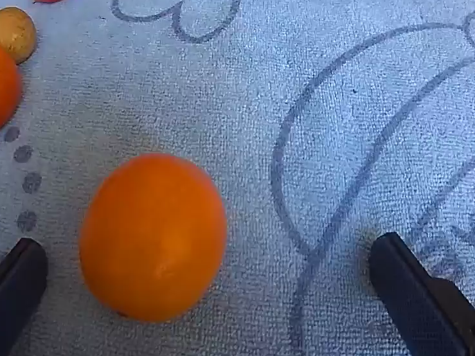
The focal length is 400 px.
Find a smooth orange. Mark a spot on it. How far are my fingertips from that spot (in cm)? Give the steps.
Where the fingertips would meet: at (211, 236), depth ≈ 12.9 cm
Smooth orange: at (152, 232), depth ≈ 8.6 cm
Forward = object depth − fingertip depth = 8.6 − 12.9 = -4.3 cm
Right of the fingertips ≈ -1.3 cm
Down from the fingertips ≈ -1.3 cm
Distance = √(forward² + right² + down²) = √((-4.3)² + (-1.3)² + (-1.3)²) = 4.7 cm
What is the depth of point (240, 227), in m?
0.115
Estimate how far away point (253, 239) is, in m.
0.113
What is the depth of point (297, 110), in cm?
14.0
